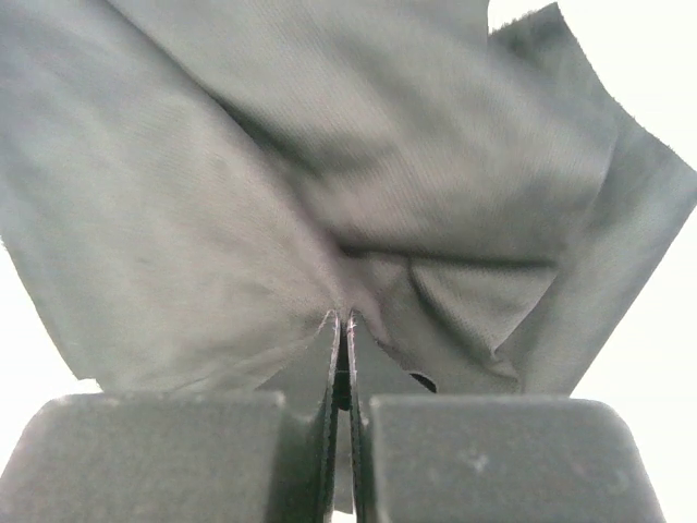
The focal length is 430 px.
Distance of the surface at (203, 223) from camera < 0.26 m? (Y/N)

Y

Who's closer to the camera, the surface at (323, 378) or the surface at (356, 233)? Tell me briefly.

The surface at (323, 378) is closer to the camera.

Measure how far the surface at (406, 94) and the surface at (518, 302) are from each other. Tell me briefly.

The distance is about 0.089 m.

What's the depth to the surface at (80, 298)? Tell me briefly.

Roughly 0.219 m.

